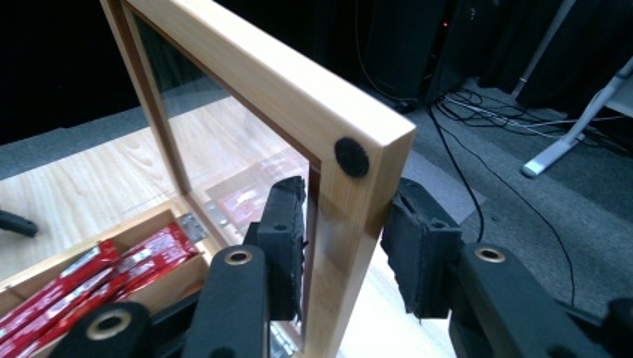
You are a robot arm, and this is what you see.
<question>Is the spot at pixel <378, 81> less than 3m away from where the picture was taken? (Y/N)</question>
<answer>Y</answer>
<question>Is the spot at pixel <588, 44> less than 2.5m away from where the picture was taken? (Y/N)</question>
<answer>Y</answer>
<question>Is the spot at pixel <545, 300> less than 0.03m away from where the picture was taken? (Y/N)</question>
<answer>N</answer>
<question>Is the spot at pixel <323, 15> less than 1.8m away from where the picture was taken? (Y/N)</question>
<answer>Y</answer>
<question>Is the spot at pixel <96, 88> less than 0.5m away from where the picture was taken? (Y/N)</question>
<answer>N</answer>
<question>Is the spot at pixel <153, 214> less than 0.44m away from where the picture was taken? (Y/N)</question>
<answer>Y</answer>
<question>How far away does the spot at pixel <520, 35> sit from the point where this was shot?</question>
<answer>About 1.70m</answer>
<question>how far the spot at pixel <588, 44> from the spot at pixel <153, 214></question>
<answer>About 2.01m</answer>
